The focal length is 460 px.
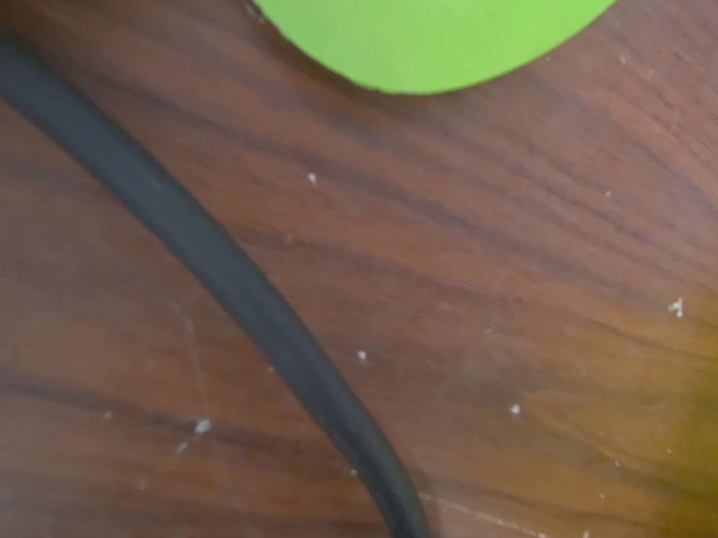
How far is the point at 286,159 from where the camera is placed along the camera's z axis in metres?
0.079

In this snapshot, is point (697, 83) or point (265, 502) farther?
point (697, 83)

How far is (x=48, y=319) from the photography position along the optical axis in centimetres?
7.1

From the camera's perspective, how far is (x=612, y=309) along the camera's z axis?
0.338 ft

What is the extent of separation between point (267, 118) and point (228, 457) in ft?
0.173

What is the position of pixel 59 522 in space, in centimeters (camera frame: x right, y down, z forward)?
(-4.4, 3.6, 7.2)

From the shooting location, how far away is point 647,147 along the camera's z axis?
104 mm

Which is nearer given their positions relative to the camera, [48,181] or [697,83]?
[48,181]

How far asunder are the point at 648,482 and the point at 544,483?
38mm

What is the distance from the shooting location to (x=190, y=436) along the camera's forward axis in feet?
0.254

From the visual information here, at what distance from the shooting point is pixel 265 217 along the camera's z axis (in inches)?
3.10

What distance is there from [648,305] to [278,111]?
96mm

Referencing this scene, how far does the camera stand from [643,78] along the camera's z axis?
0.102 meters

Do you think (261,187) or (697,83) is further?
(697,83)

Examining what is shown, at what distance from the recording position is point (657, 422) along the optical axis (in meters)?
0.112

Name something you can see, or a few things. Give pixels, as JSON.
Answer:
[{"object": "black cord", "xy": [184, 226]}]

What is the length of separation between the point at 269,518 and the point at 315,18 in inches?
3.07

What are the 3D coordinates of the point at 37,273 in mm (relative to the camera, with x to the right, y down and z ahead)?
(-44, 1, 71)
